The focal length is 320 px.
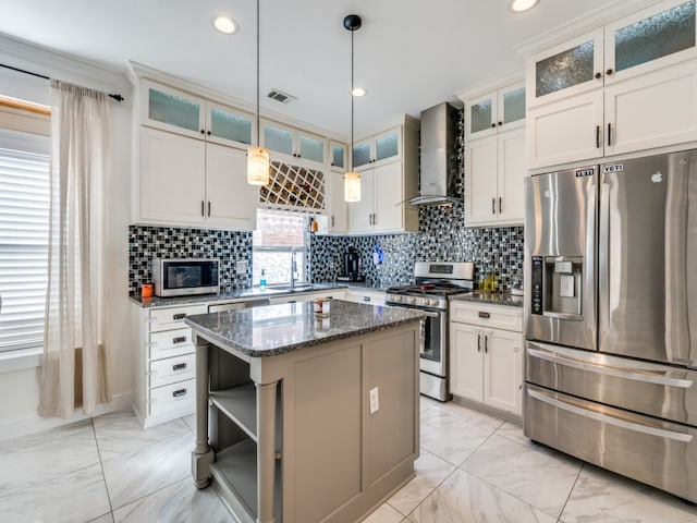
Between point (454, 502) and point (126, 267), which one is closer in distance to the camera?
point (454, 502)

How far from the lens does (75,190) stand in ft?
8.11

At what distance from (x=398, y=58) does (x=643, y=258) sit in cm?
208

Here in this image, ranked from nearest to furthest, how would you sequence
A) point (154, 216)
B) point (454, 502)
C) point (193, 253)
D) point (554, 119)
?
1. point (454, 502)
2. point (554, 119)
3. point (154, 216)
4. point (193, 253)

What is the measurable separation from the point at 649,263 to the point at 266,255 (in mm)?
3350

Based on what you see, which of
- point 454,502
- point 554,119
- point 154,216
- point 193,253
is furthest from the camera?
point 193,253

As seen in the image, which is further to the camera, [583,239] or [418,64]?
[418,64]

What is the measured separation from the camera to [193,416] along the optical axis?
8.63 ft

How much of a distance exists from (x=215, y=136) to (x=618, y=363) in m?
3.50

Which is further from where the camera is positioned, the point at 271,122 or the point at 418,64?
the point at 271,122

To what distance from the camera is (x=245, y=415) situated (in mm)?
1539

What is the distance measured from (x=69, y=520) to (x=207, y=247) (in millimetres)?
2199

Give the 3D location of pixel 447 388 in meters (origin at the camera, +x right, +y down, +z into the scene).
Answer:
(0.88, 1.14, 2.88)

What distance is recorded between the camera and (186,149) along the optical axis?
2828mm

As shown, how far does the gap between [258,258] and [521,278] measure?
9.04 feet

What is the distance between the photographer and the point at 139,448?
2.19m

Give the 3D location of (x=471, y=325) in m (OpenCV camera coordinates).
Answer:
(1.03, 0.54, 2.71)

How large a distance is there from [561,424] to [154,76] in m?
3.94

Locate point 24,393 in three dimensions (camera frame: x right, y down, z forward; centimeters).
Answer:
(-240, 98, 238)

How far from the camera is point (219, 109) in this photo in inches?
119

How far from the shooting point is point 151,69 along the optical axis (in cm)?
258

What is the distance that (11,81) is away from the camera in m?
2.32

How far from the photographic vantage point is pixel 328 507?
1.46 meters
